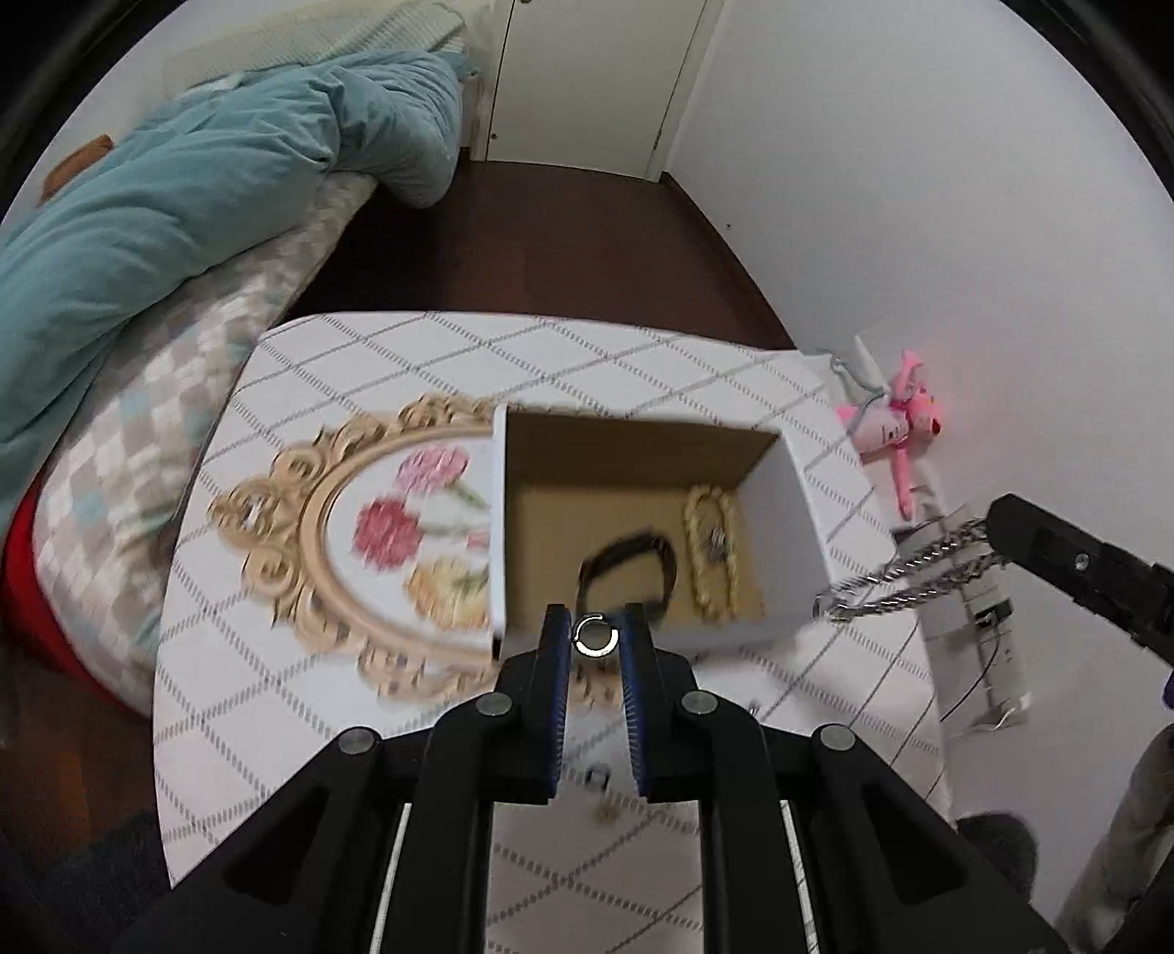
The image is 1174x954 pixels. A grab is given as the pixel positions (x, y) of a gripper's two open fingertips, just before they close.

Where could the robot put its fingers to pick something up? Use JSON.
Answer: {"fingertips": [[663, 619], [669, 669]]}

